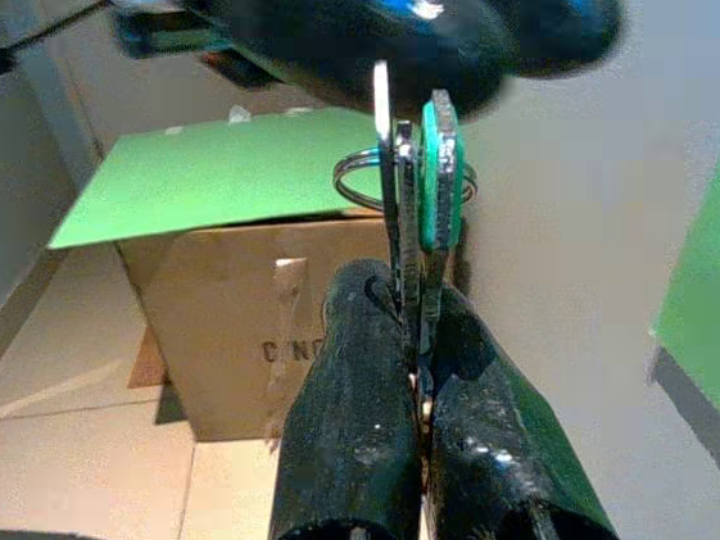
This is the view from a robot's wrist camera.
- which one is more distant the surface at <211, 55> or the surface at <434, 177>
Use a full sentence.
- Comparing the surface at <211, 55> with the surface at <434, 177>, the object at greater depth is the surface at <211, 55>.
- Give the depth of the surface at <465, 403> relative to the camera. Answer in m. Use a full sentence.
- The distance between the camera and the surface at <465, 403> comes out to 0.065 m.
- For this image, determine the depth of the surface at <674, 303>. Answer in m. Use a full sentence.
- Along the camera's viewing axis, the surface at <674, 303> is 0.316 m out.
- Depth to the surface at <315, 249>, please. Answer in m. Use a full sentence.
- In camera coordinates, the surface at <315, 249> has a depth of 0.777 m.
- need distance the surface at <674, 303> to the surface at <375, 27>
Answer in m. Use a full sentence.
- Going straight from the surface at <674, 303> to the surface at <375, 27> covers 0.309 m.
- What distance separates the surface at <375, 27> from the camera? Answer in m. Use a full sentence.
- The range from the camera to the surface at <375, 27> is 0.080 m.
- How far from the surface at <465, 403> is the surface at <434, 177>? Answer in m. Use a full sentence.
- The distance from the surface at <434, 177> to the surface at <465, 403> is 0.029 m.
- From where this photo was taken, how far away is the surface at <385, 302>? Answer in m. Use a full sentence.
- The estimated depth of the surface at <385, 302> from the camera is 0.078 m.
